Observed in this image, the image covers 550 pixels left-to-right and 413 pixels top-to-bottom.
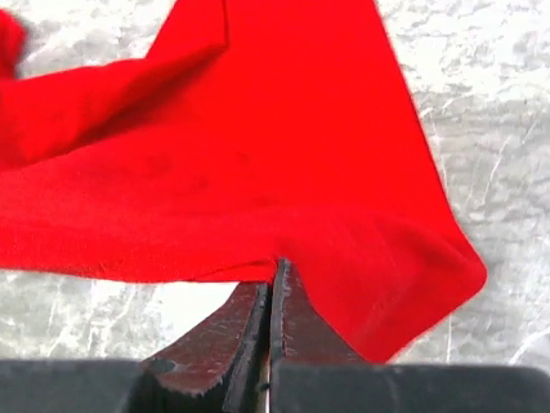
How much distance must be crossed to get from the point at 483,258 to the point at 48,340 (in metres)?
0.362

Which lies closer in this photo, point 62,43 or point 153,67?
point 153,67

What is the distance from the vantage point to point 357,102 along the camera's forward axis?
36.0 centimetres

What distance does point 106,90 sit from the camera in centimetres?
39.2

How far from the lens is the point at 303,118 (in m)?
0.368

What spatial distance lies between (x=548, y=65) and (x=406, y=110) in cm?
9.7

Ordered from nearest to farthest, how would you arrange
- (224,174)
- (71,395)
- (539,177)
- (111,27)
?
(71,395), (539,177), (224,174), (111,27)

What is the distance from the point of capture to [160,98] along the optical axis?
39.8 cm

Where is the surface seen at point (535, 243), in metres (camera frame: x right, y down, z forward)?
(0.176, 0.025, 0.333)

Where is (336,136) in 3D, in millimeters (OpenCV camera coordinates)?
(44, -50, 361)

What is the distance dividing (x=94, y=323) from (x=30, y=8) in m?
0.276

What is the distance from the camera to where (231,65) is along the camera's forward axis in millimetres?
384

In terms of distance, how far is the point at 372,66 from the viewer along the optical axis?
0.360m

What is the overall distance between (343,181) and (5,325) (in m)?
0.326

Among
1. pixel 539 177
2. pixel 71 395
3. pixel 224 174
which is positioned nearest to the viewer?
pixel 71 395

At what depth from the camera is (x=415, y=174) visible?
34.9cm

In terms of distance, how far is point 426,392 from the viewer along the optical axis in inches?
1.26

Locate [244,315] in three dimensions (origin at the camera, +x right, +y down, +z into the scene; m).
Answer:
(-0.006, 0.022, 0.101)

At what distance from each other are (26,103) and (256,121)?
18.4cm

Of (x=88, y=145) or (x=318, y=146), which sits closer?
(x=318, y=146)

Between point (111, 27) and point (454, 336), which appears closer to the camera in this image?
point (454, 336)

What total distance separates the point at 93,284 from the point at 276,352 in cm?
37.8

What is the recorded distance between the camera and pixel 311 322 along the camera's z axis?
0.097 meters
